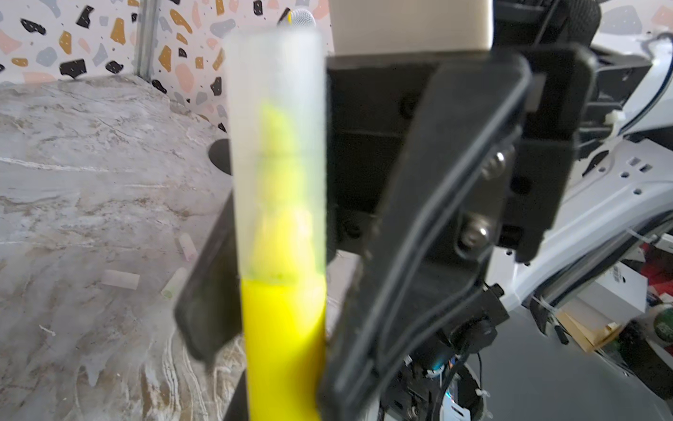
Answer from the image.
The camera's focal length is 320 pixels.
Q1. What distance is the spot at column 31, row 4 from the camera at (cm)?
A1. 46.7

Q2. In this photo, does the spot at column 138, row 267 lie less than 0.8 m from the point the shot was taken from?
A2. yes

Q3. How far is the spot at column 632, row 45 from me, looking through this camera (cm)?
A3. 24.6

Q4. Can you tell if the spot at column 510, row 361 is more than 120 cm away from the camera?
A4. no

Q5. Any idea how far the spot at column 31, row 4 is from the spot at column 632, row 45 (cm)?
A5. 77.8

